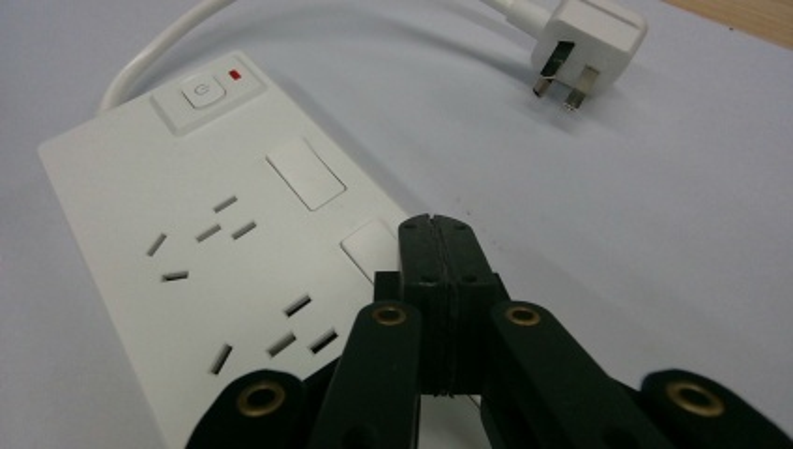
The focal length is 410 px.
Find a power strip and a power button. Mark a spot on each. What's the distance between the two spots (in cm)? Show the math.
Power strip: pixel (232, 221), depth ~ 12.6 cm
Power button: pixel (202, 88), depth ~ 15.5 cm
Difference across the image ~ 5.6 cm
Depth difference = 15.5 - 12.6 = 2.9 cm
Straight-line distance = sqrt(difference across the image**2 + depth difference**2) = sqrt(5.6**2 + 2.9**2) = 6.3 cm
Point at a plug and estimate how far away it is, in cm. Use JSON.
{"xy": [590, 34], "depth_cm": 15.3}
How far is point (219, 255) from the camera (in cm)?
12.0
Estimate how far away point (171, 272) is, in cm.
11.8
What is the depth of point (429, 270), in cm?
8.2
